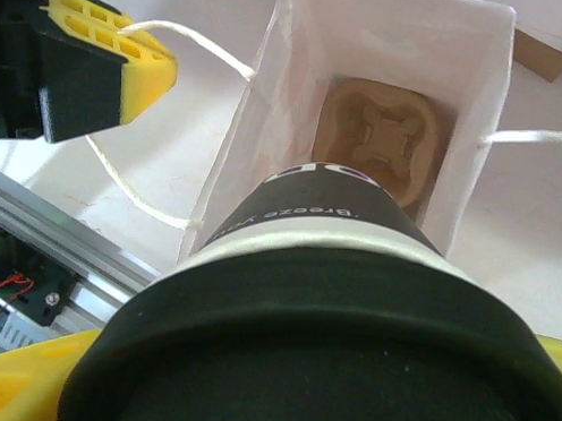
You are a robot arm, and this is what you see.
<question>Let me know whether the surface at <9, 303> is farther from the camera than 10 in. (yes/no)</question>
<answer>yes</answer>
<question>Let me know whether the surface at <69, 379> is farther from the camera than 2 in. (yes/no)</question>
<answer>yes</answer>
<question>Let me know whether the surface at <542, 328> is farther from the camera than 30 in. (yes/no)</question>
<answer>no</answer>
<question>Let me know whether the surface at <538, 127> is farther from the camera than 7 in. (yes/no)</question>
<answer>yes</answer>
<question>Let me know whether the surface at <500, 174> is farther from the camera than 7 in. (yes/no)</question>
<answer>yes</answer>
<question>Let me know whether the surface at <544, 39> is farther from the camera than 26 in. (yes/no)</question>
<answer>no</answer>
